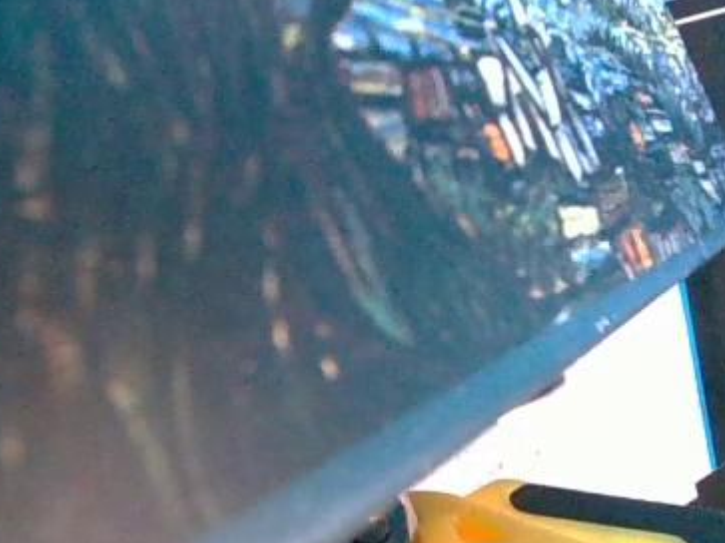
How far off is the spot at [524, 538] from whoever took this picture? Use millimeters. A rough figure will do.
around 79 millimetres
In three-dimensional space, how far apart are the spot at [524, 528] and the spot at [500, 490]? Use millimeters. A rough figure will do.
around 44 millimetres
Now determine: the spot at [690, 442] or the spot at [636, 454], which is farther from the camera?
the spot at [690, 442]
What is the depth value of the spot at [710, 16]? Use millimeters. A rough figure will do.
around 570 millimetres
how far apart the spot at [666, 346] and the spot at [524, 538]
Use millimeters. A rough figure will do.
around 455 millimetres
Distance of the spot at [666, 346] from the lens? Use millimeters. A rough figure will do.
around 500 millimetres
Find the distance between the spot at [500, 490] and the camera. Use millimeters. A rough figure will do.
around 124 millimetres
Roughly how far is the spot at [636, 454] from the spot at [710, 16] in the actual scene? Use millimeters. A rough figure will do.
around 331 millimetres
